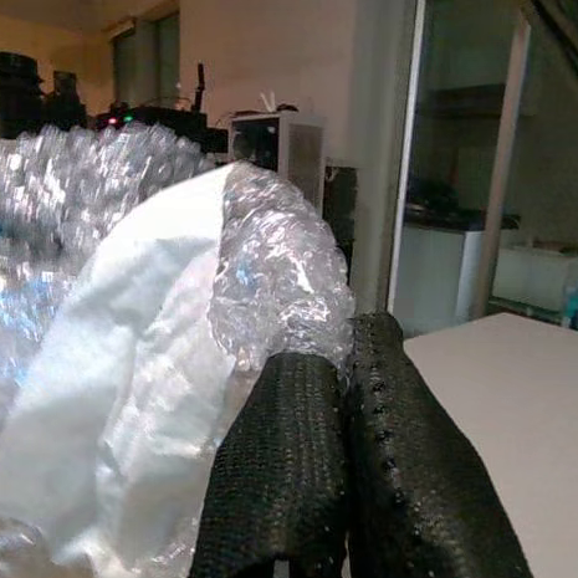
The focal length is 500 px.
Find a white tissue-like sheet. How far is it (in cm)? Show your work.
Pixel: (102, 466)
Endpoints: (61, 564), (227, 167)
Apparent size = √((227 − 61)² + (564 − 167)²) = 430 px
True size ≈ 9.7 cm
Depth = focal length × true size / apparent size = 500 × 9.7 / 430 = 11.3 cm
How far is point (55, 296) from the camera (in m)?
0.121
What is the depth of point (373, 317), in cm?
10.1
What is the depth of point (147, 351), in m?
0.110
